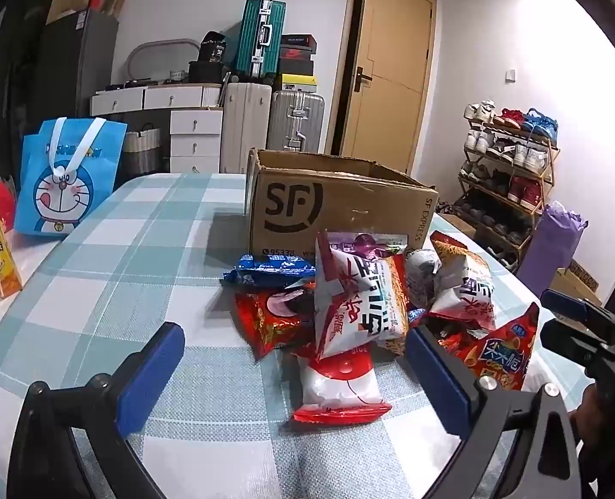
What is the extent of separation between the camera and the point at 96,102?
4.922ft

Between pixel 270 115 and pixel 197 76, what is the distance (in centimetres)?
80.2

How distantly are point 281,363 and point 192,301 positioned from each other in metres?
0.128

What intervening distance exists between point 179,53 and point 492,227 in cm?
335.9

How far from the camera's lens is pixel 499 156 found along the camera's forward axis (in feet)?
5.136

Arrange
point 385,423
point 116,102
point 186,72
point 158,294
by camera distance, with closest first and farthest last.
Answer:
point 385,423
point 158,294
point 116,102
point 186,72

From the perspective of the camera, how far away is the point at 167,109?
6.042 feet

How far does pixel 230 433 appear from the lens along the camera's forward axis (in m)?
0.162

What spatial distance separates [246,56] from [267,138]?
2.710 feet

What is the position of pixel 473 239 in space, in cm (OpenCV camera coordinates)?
(144.8, -8.3, 197.8)

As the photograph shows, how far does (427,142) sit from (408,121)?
344mm

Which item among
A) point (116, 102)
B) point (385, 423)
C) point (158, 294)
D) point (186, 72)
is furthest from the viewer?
point (186, 72)

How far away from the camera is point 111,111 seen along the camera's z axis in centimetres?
161.1

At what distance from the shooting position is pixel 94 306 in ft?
0.763

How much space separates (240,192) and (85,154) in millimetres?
445

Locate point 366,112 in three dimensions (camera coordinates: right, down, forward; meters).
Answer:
(0.687, -1.558, 2.701)

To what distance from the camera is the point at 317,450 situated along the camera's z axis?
0.161 metres

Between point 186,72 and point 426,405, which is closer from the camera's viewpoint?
point 426,405

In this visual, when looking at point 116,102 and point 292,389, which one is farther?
point 116,102

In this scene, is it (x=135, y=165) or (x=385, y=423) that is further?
(x=135, y=165)

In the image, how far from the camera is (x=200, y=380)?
7.81 inches

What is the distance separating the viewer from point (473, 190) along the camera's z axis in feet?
7.057

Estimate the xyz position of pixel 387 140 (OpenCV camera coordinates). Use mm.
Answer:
(982, -1317, 2939)
